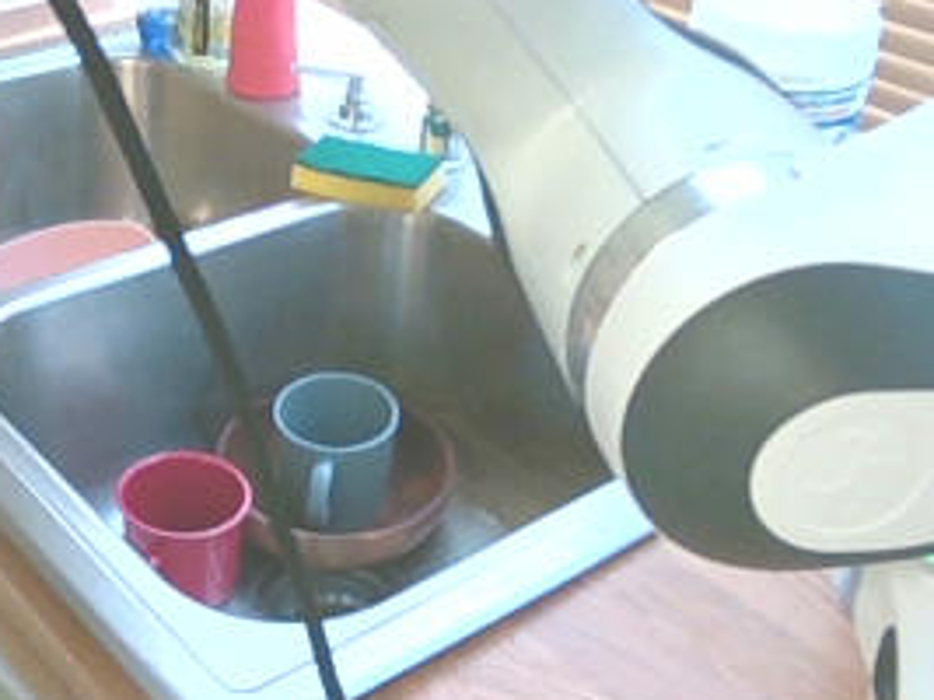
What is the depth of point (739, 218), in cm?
31.1
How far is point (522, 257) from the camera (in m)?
0.395
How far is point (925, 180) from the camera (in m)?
0.303
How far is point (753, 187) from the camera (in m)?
0.319
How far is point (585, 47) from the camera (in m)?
0.381
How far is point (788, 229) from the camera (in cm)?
30.3
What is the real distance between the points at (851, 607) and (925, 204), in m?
0.142
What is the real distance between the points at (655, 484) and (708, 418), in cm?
2.3
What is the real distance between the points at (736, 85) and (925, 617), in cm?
15.1
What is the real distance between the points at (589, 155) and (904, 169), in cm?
8.8
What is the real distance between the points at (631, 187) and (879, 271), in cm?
7.1
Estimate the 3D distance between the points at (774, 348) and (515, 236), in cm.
11.9
